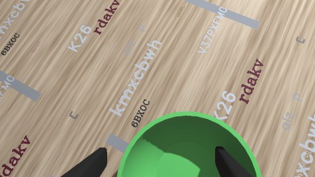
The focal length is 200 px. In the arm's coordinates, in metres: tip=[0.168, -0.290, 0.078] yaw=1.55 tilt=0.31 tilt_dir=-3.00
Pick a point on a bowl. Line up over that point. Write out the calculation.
Bowl: at (180, 160)
Spot straight below the gripper: (162, 153)
Error right in the image ≈ 0.015 m
Error up in the image ≈ -0.005 m
Image right, in the arm's axes = (cos(yaw), sin(yaw)) = (cos(1.55), sin(1.55)) = (0.021, 1.000)
Image up, in the arm's axes = (-sin(yaw), cos(yaw)) = (-1.000, 0.021)
Move = error right × image right + error up × image up = 0.015 × (0.021, 1.000) + (-0.005) × (-1.000, 0.021) = (0.005, 0.015) m
Target = tip + move = (0.168, -0.290) + (0.005, 0.015) = (0.173, -0.275) m
Length of the move = √(0.005² + 0.015²) = 0.016 m
Lined up before the move (within 0.02 m)? 0.016 < 0.02, so yes
